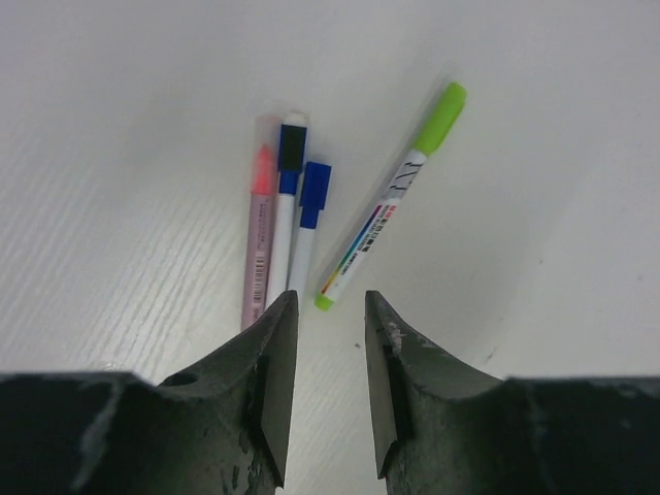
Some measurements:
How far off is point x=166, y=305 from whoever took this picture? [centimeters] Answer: roughly 20.8cm
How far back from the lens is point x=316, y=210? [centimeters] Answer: roughly 20.6cm
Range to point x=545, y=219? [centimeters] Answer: roughly 23.7cm
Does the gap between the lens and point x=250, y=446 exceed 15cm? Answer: no
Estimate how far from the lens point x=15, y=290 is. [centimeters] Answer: roughly 19.6cm
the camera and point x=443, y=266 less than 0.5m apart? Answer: yes
